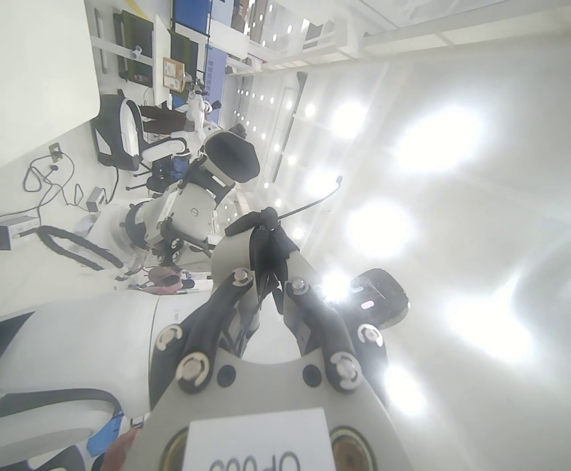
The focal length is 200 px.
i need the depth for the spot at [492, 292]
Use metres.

1.7 m

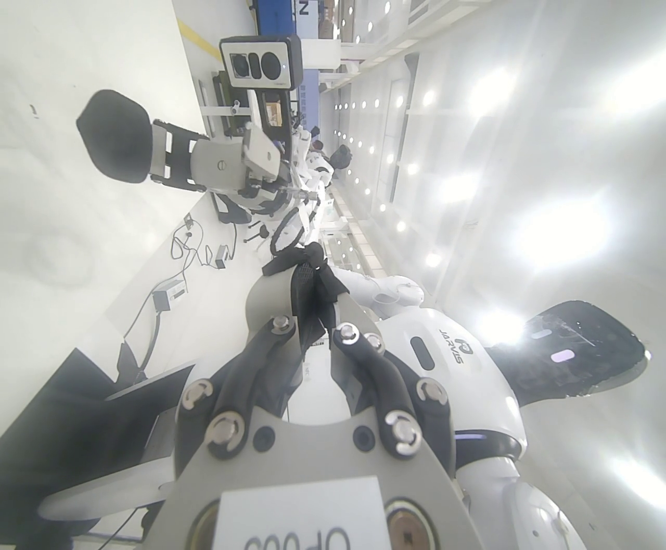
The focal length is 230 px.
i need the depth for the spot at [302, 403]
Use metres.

0.4 m

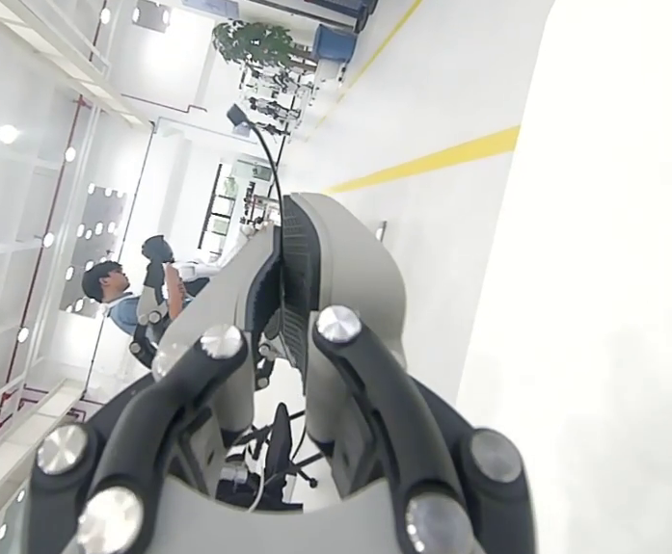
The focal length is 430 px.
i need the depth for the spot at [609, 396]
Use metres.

0.3 m

